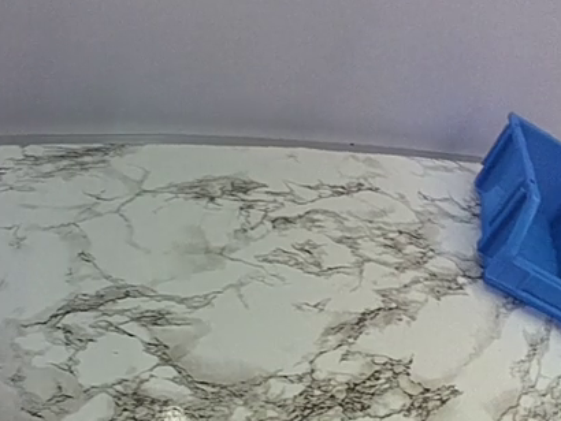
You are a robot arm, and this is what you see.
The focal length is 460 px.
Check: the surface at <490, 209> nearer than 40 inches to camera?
Yes.
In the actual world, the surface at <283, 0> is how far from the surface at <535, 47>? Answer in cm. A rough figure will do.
39 centimeters.
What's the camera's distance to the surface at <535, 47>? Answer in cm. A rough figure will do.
58 centimeters.
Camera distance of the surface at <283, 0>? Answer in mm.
433 millimeters.
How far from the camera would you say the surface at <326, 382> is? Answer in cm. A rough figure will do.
34 centimeters.
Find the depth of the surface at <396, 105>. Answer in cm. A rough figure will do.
58 centimeters.
